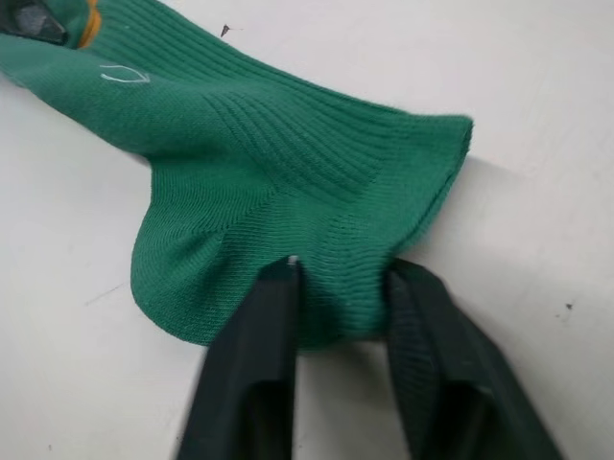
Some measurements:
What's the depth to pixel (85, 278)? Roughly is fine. Pixel (85, 278) appears at a camera distance of 12 centimeters.
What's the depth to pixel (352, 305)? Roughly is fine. Pixel (352, 305) appears at a camera distance of 9 centimeters.
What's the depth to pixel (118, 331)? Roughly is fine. Pixel (118, 331) appears at a camera distance of 11 centimeters.
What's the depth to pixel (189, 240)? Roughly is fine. Pixel (189, 240) appears at a camera distance of 11 centimeters.
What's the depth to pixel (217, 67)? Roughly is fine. Pixel (217, 67) appears at a camera distance of 14 centimeters.
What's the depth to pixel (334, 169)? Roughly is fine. Pixel (334, 169) appears at a camera distance of 11 centimeters.
